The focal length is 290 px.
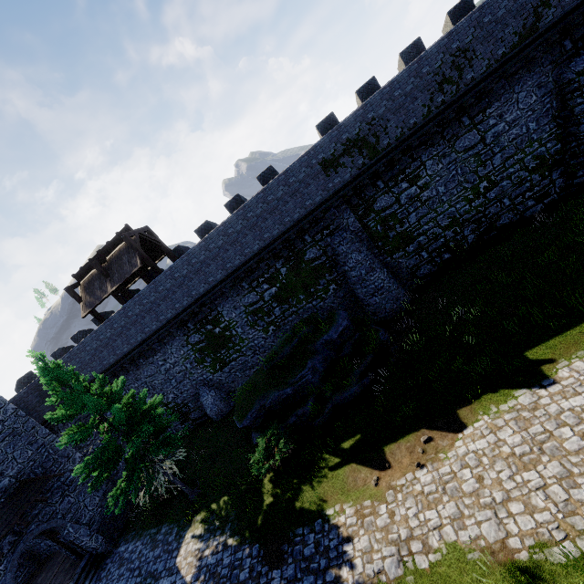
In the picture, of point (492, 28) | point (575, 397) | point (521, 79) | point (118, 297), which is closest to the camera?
point (575, 397)

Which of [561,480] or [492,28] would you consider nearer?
[561,480]

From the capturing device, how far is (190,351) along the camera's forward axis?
68.4 feet

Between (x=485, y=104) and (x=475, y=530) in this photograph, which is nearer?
(x=475, y=530)

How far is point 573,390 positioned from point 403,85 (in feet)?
46.5

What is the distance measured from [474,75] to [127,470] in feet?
81.0

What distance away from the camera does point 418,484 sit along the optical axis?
356 inches

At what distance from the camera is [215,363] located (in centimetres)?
2116

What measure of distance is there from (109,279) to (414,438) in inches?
773

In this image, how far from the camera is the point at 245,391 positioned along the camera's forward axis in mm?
16828

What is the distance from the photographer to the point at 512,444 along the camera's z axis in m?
8.23

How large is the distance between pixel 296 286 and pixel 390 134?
31.9 ft

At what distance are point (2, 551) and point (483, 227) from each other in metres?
30.0

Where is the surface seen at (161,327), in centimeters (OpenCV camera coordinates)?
(-878, 236, 1958)

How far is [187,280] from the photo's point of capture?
18281 millimetres

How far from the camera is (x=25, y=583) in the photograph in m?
19.4

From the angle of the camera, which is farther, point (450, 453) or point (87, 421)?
point (87, 421)

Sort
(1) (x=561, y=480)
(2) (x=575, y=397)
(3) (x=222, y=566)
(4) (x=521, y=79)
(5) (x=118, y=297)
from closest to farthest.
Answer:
1. (1) (x=561, y=480)
2. (2) (x=575, y=397)
3. (3) (x=222, y=566)
4. (4) (x=521, y=79)
5. (5) (x=118, y=297)

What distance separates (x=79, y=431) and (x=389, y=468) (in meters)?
12.7

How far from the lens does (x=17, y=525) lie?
15.0 m

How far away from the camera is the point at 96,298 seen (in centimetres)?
1945

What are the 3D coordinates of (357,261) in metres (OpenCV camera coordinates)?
(3.76, -1.76, 16.84)

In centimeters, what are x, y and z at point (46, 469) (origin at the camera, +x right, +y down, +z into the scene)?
(-1446, 1048, 1723)
